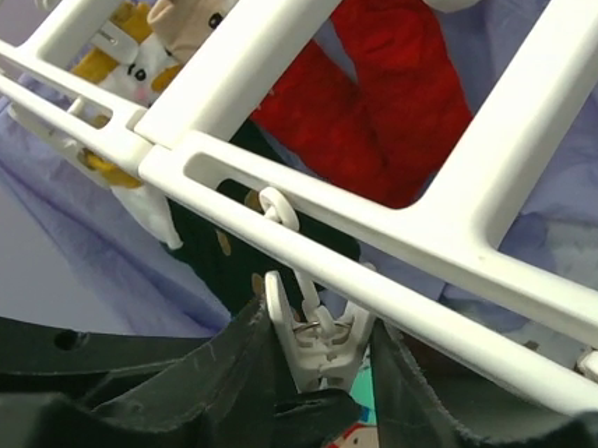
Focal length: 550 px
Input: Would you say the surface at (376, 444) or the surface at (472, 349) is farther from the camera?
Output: surface at (376, 444)
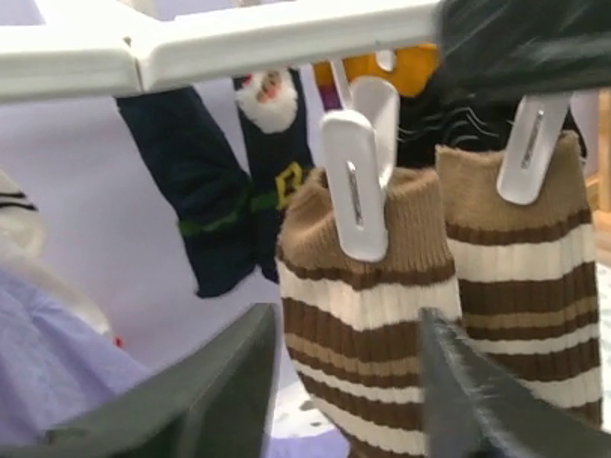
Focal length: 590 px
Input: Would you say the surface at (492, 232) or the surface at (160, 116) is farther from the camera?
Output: surface at (160, 116)
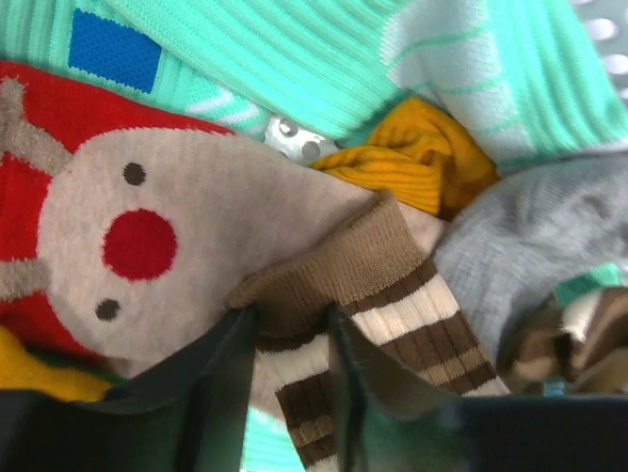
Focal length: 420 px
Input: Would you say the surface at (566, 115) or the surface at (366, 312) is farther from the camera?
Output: surface at (366, 312)
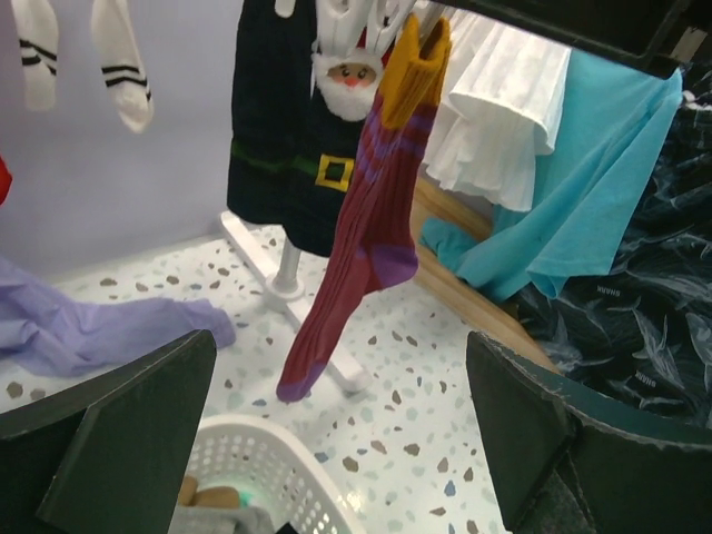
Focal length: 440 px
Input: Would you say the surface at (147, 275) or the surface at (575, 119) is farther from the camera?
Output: surface at (147, 275)
